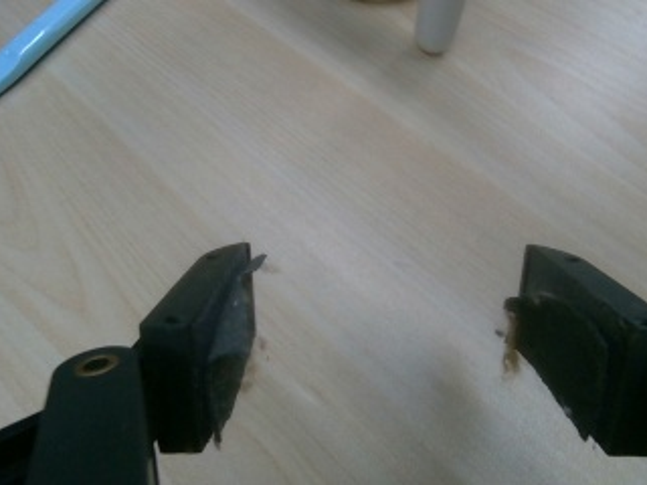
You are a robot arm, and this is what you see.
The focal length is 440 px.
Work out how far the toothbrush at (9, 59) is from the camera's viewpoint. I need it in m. It's roughly 0.187 metres from the lens.
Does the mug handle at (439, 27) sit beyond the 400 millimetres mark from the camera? Nope
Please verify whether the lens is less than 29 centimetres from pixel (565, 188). Yep
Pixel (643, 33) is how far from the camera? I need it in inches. Estimated at 7.4 inches.
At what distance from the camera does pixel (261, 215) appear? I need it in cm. The depth is 15.6 centimetres.
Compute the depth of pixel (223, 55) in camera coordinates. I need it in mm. 190 millimetres, roughly.
